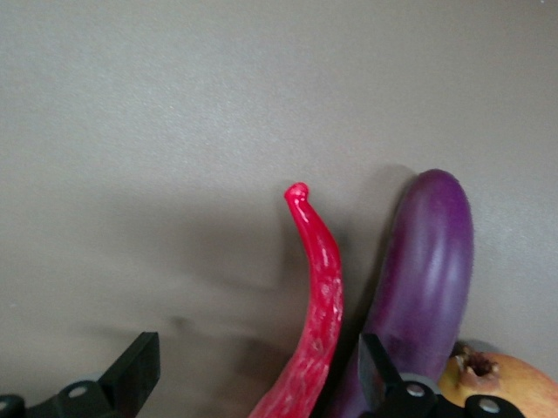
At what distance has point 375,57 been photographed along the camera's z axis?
170 mm

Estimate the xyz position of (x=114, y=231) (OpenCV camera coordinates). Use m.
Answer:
(-0.082, 0.009, 0.165)

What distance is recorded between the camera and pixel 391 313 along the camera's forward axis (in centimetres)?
15.9

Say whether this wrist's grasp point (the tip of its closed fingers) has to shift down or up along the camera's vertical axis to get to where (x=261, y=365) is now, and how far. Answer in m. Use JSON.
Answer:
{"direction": "down", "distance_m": 0.020}

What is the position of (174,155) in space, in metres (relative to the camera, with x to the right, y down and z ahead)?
(-0.052, -0.028, 0.164)

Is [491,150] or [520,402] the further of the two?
[491,150]

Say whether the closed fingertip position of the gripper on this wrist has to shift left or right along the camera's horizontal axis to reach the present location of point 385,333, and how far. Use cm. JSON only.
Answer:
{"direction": "right", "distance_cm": 6.0}

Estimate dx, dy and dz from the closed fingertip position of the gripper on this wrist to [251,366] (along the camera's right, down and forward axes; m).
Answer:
(-0.006, 0.020, 0.017)

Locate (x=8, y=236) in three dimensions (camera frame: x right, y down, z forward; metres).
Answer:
(-0.130, 0.011, 0.159)

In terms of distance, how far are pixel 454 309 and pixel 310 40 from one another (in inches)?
5.73

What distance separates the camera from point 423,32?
17.2cm

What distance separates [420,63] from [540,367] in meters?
0.193

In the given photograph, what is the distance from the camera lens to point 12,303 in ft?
0.534

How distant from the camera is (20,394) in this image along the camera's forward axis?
6.62 inches

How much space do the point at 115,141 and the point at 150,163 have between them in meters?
0.019

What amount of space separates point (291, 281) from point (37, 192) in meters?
0.131

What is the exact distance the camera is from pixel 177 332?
17.4 centimetres

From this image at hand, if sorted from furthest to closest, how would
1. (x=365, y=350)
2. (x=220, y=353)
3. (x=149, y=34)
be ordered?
1. (x=220, y=353)
2. (x=149, y=34)
3. (x=365, y=350)

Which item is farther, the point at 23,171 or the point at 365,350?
the point at 23,171

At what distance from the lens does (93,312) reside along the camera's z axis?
0.551 ft

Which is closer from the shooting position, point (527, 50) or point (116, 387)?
point (116, 387)

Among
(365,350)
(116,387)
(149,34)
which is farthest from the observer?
(149,34)

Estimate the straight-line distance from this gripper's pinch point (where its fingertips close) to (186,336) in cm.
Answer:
4.1

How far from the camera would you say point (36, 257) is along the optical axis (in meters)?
0.162

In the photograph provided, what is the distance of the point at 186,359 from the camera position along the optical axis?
176 millimetres

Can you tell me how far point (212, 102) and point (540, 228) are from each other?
0.194 metres

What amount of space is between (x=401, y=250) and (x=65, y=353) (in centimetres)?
17.4
